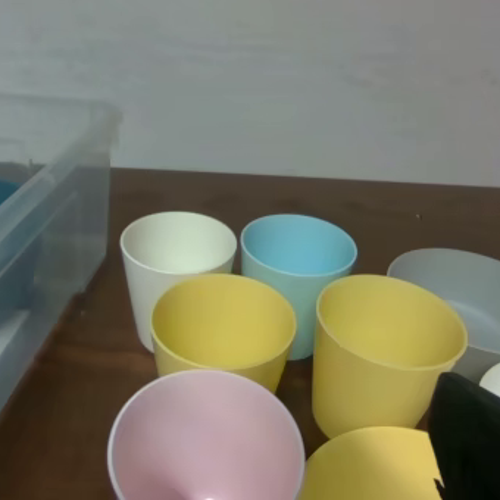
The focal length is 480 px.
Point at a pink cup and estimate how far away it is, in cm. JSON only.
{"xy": [206, 441], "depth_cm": 23.0}
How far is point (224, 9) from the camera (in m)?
0.514
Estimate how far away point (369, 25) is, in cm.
51.2
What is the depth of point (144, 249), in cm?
34.2
